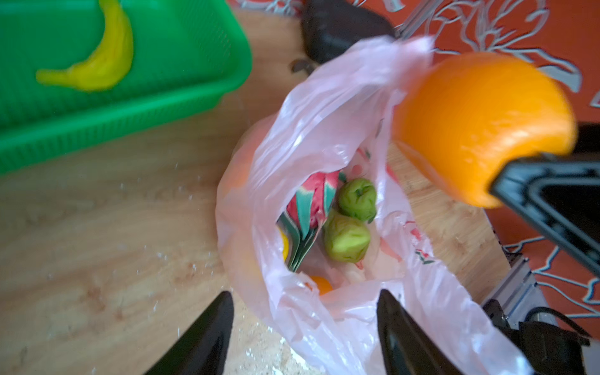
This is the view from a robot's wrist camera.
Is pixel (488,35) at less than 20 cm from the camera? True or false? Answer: false
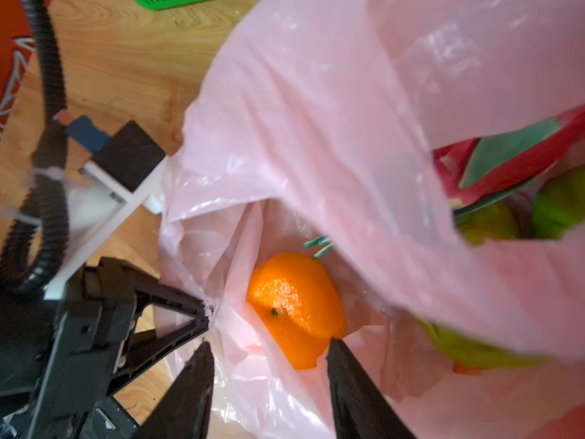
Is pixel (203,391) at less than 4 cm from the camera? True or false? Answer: false
